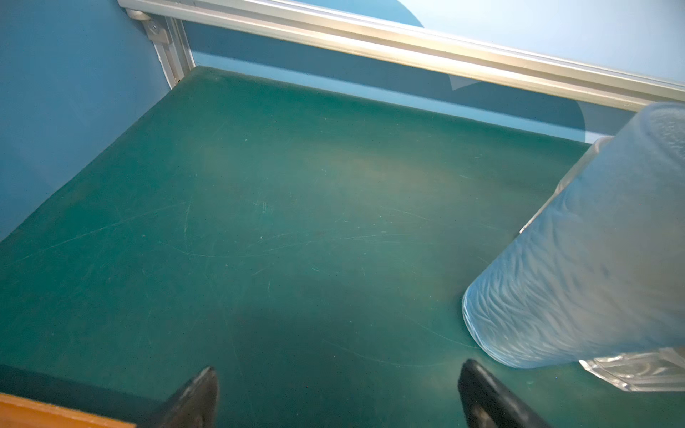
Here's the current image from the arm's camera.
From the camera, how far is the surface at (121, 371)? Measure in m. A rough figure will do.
0.14
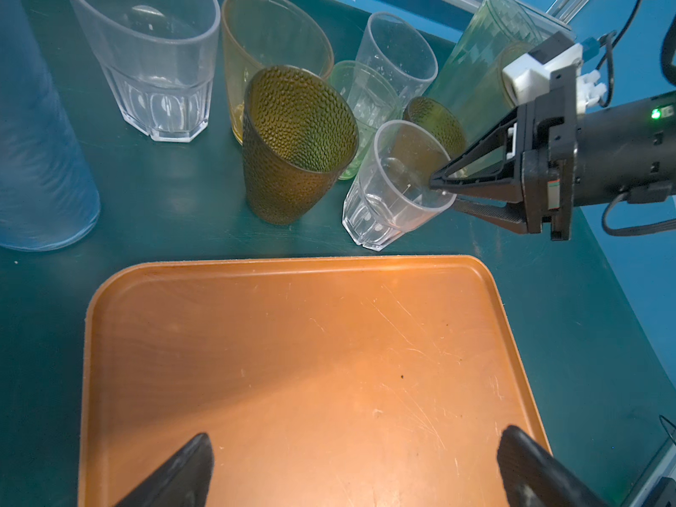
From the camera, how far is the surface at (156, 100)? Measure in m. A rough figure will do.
0.22
